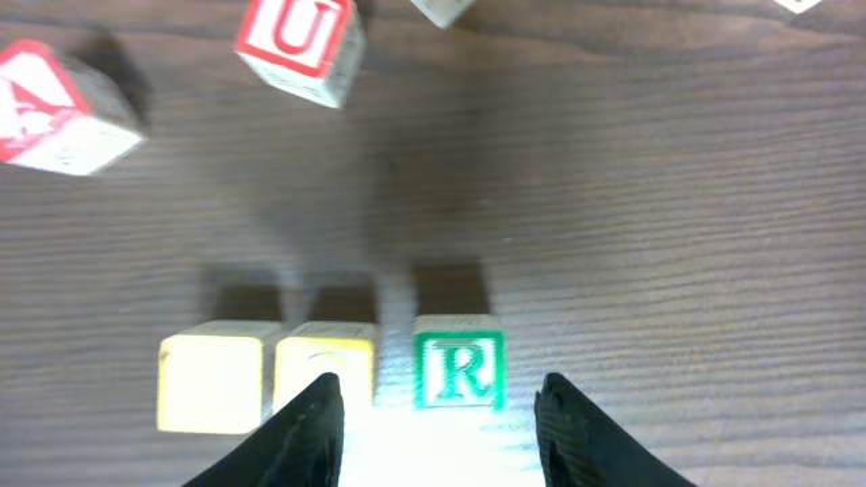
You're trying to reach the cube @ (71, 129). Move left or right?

left

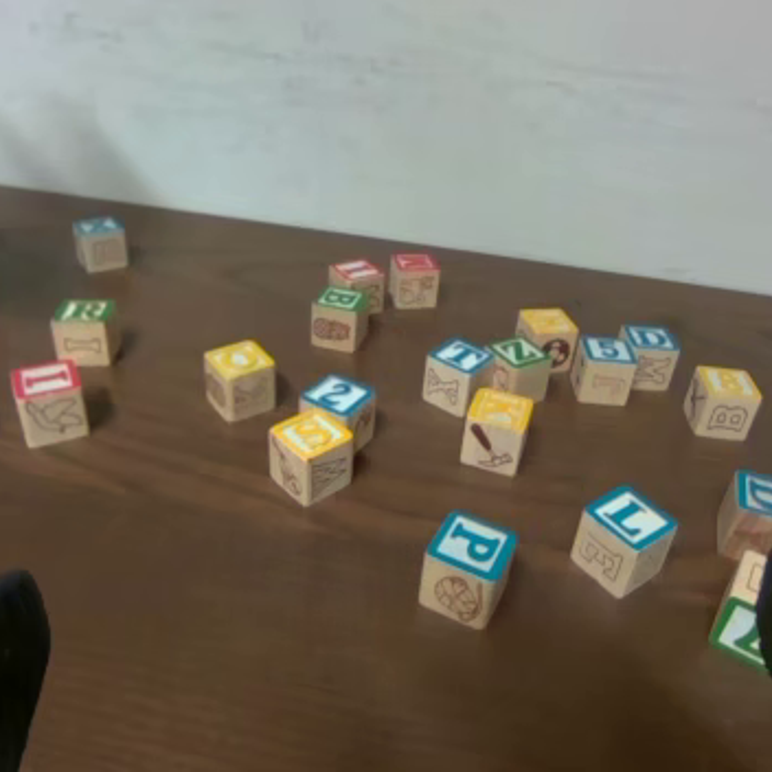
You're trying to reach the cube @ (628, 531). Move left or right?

right

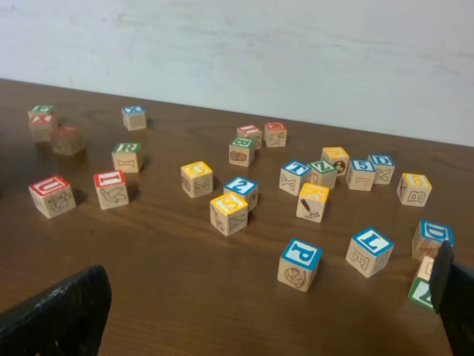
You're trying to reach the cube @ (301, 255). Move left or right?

right

